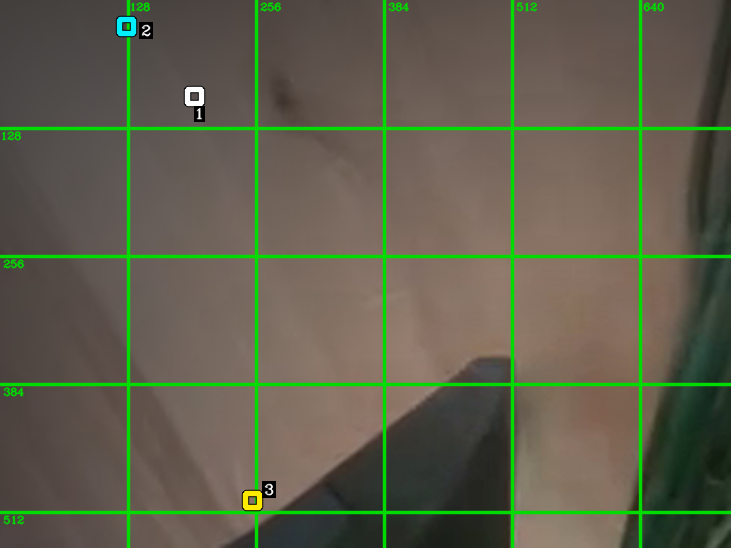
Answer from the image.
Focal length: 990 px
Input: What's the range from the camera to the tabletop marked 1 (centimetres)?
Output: 10.9
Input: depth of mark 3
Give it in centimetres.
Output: 11.3
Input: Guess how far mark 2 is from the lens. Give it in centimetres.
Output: 11.0
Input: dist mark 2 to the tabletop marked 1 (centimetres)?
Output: 1.0
